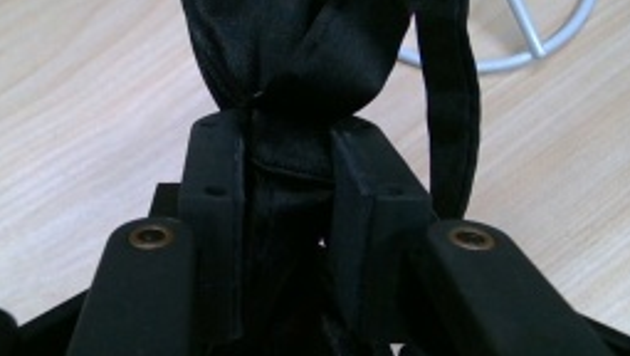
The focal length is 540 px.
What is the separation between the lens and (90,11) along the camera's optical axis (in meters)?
0.26

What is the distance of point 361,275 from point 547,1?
0.24 metres

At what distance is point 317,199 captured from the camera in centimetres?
10.1

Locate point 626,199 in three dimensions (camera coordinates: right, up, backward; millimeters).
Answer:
(129, -8, -244)

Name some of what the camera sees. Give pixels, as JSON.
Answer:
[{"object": "black satin bow tie", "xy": [295, 21]}]

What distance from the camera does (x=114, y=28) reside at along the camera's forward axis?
257 millimetres

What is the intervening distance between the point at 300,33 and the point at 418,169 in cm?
14.5

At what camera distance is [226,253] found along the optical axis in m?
0.08

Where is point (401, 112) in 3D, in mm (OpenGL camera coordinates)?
(38, 30, -250)

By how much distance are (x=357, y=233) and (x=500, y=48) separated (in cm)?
20.6

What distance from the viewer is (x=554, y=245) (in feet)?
0.77

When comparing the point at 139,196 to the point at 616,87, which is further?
the point at 616,87

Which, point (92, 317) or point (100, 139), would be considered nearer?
point (92, 317)

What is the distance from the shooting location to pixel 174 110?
0.24m

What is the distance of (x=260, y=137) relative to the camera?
0.10m

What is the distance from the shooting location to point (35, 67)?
0.25 m

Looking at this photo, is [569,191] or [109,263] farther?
[569,191]
